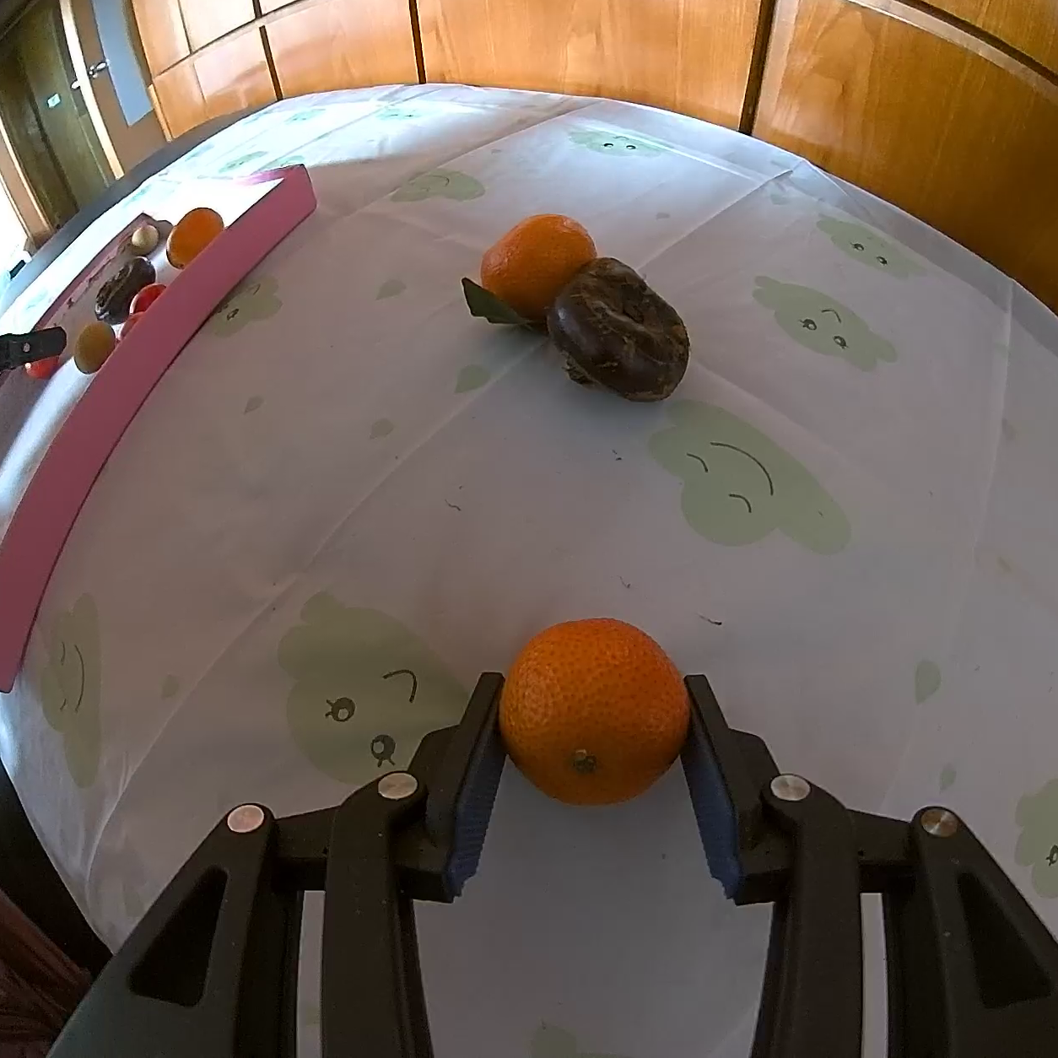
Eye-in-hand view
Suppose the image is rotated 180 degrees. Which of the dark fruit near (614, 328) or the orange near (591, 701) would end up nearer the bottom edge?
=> the dark fruit
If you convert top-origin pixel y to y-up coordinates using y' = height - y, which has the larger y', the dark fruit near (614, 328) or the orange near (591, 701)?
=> the dark fruit
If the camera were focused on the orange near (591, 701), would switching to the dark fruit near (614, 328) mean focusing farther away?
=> yes
